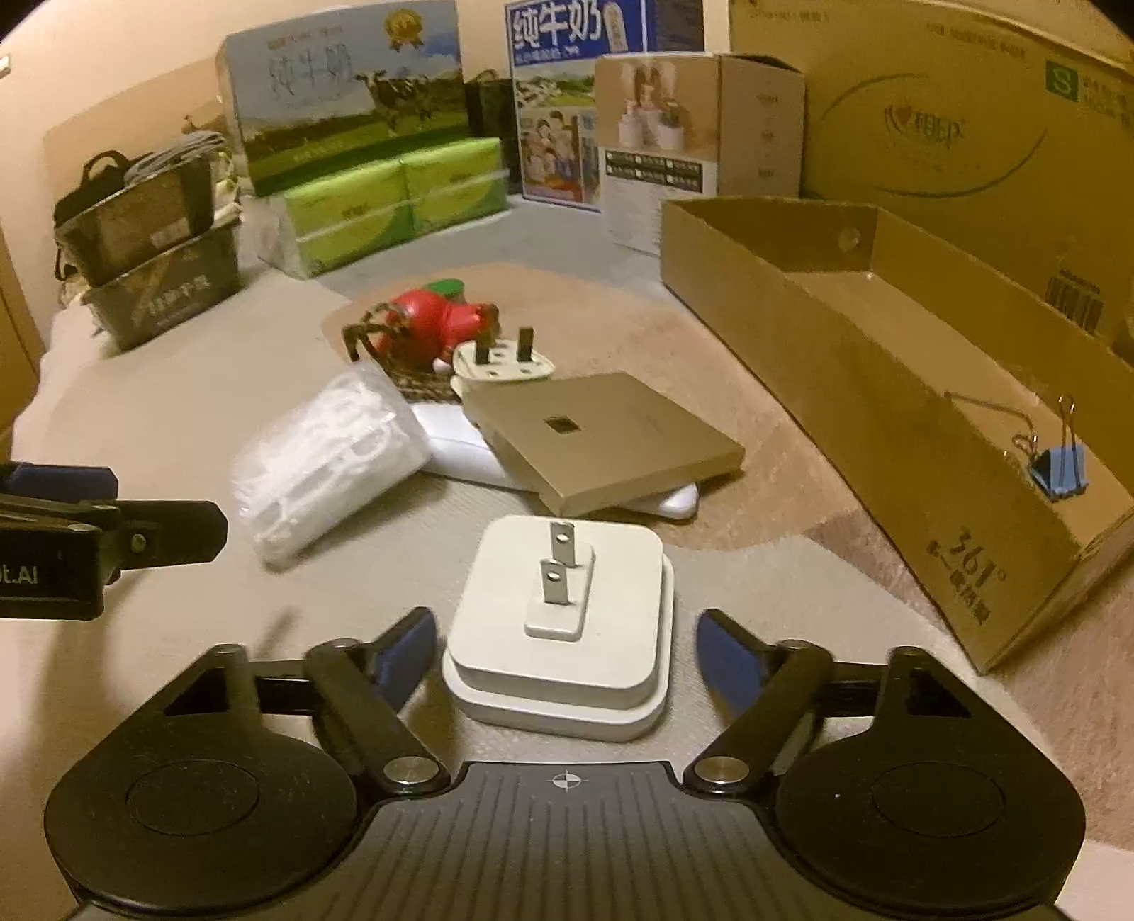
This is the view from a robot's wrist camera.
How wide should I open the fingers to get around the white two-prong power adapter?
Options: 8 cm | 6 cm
6 cm

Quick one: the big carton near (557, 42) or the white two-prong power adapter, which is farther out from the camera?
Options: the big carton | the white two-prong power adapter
the big carton

